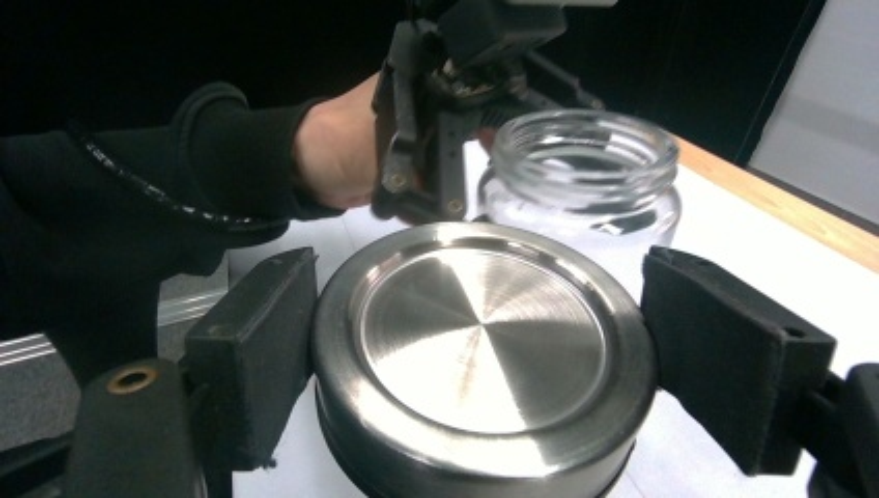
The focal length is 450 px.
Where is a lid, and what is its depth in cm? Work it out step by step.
Location: (486, 364)
Edge pixels: (316, 358), (654, 358)
Span in pixels = 654 - 316 = 338 px
Actual span ≈ 5.9 cm
Distance from the camera = focal length × actual span / span in pixels = 450 × 5.9 / 338 = 7.9 cm
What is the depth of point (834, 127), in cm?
168.7
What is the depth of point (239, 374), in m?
0.063
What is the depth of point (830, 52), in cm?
164.1
